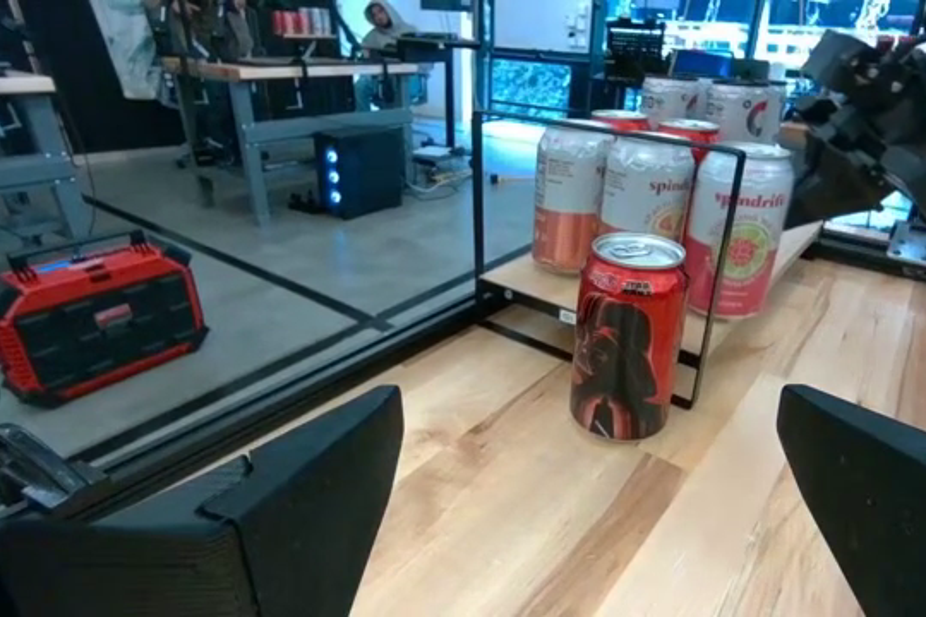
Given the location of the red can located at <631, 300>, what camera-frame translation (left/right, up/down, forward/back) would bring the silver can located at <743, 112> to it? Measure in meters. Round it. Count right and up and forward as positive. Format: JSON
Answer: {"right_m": -0.13, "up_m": -0.17, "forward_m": -0.19}
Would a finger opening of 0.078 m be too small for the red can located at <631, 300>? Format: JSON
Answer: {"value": false}
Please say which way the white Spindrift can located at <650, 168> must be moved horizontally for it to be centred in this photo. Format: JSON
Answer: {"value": "left"}
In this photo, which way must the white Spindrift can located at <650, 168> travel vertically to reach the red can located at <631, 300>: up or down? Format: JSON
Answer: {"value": "down"}
